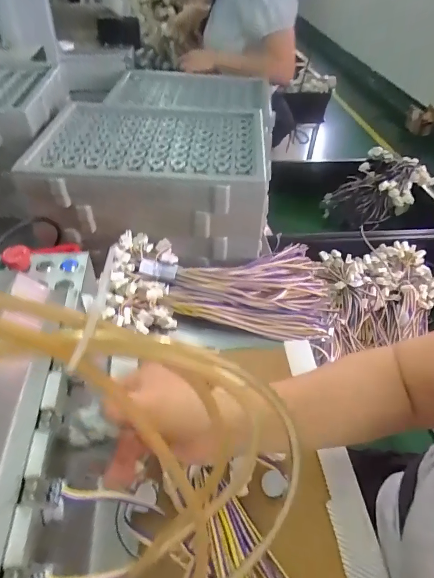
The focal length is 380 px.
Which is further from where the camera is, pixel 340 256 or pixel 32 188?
pixel 340 256

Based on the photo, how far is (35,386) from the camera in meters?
0.28

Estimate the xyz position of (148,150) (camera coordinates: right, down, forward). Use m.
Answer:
(-0.119, -0.241, 0.664)

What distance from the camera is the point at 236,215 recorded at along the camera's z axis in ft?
2.08

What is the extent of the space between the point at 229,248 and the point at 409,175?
866 millimetres

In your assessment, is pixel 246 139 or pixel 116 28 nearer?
pixel 246 139

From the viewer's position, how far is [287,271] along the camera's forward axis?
2.246ft

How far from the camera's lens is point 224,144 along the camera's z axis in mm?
688

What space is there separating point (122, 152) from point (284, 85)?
4.091ft

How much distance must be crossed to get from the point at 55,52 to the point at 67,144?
0.57 metres

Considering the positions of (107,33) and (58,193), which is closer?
(58,193)

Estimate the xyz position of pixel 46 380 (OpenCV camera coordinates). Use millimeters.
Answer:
(-124, 66, 277)

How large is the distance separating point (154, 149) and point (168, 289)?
0.851 ft

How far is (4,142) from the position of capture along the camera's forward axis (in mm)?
681

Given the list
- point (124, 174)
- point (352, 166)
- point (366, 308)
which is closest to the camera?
point (124, 174)

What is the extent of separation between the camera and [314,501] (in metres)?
0.39

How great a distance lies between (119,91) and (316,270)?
75.6 cm

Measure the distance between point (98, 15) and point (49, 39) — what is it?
6.52 inches

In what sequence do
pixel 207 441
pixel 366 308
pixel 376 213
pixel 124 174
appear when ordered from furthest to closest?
pixel 376 213 > pixel 366 308 > pixel 124 174 > pixel 207 441

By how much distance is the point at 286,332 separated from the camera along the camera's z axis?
598 millimetres

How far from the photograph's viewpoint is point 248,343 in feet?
1.96

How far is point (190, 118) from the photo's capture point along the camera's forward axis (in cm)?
76.2

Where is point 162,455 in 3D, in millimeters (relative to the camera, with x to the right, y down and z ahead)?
(-38, 117, 267)
